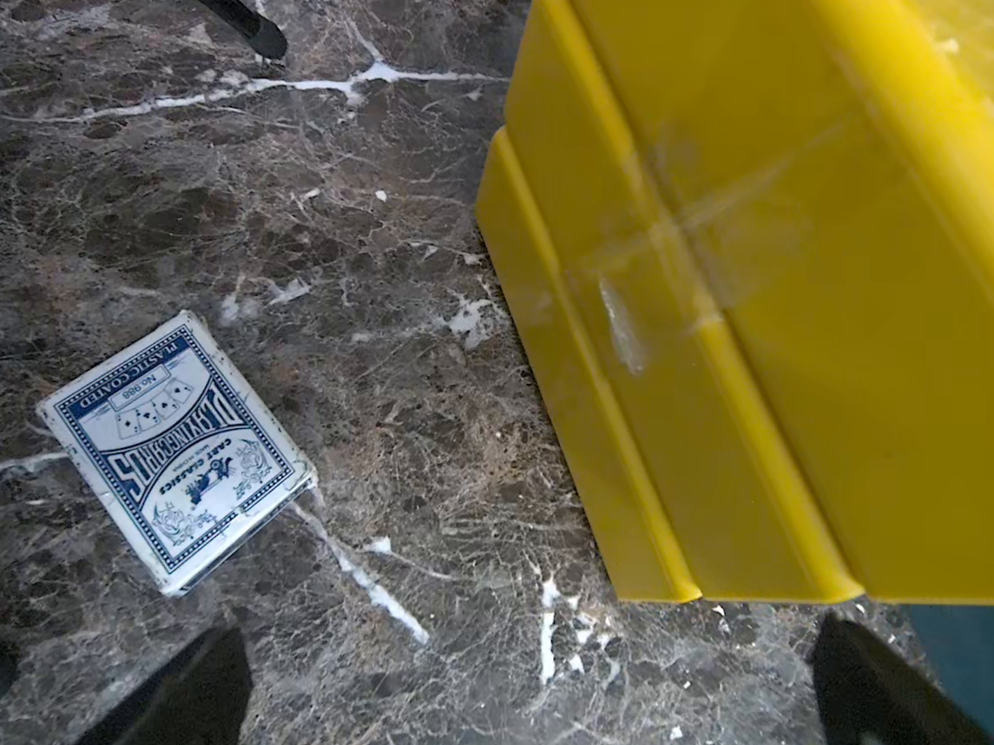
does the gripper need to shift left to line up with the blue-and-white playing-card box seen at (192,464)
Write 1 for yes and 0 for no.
1
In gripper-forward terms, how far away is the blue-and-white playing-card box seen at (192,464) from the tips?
12.4 centimeters.
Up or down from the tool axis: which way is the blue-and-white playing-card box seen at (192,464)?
Down.
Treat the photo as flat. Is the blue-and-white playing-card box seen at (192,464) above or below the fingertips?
Above.
